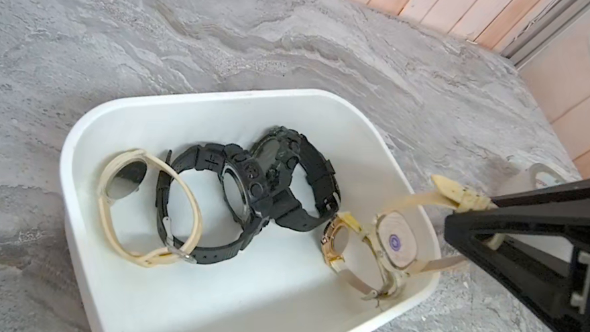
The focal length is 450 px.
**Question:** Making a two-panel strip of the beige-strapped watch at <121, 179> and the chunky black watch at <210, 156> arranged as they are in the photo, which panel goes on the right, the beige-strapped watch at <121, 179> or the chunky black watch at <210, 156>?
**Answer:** the chunky black watch

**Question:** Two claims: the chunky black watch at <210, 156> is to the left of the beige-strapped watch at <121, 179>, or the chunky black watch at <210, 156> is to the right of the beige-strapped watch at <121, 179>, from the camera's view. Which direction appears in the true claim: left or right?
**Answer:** right

